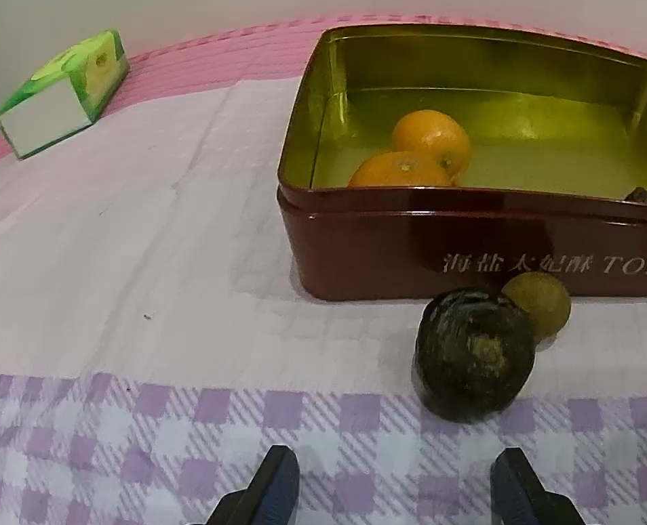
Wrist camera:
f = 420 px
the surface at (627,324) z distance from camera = 13cm
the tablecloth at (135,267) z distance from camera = 19cm
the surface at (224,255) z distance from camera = 18cm
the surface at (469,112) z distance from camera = 24cm
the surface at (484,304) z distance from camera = 12cm
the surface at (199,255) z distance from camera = 18cm
